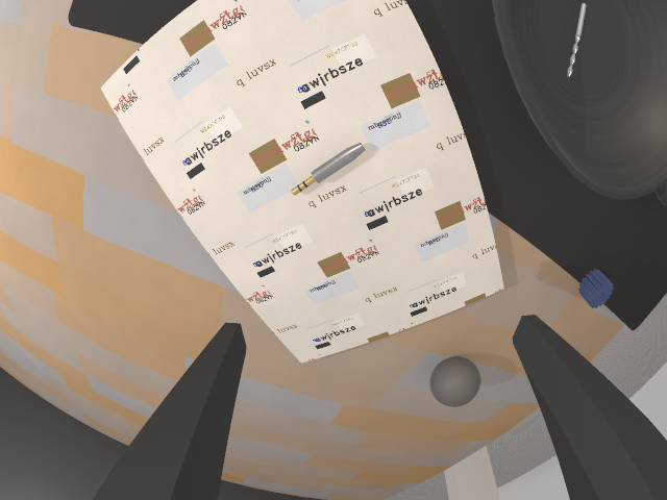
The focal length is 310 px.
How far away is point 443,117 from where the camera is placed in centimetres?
13.4

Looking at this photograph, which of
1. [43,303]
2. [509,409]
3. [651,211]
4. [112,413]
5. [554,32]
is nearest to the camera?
[554,32]

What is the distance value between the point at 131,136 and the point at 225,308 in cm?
13.5

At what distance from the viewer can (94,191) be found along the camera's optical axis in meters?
0.166

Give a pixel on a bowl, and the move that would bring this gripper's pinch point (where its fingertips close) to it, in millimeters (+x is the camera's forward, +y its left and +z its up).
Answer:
(597,88), offset (35, -144, 123)

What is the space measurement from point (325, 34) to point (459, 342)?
23.2 centimetres

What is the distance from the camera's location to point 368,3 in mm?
107

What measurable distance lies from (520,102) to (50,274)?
39.4cm

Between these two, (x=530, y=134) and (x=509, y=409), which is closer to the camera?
(x=530, y=134)

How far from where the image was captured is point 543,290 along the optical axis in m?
0.203

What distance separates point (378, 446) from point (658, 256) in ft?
1.273

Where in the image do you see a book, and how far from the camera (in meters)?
(282, 117), 0.136 meters

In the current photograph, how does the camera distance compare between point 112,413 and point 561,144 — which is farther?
point 112,413

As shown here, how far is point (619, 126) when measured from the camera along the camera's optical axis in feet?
0.399

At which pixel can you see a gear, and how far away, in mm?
(595, 289), 181 mm

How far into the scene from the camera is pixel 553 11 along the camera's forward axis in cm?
10.2

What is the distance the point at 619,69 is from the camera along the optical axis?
11.0 cm

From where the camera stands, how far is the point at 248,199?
0.520 feet

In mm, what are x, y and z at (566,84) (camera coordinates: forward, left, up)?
(123, -132, 94)

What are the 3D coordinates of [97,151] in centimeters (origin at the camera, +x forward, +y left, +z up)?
(15.2, 15.3, 6.4)

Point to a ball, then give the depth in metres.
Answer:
(454, 381), 0.207 metres

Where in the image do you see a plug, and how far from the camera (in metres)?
(330,167), 0.142 metres
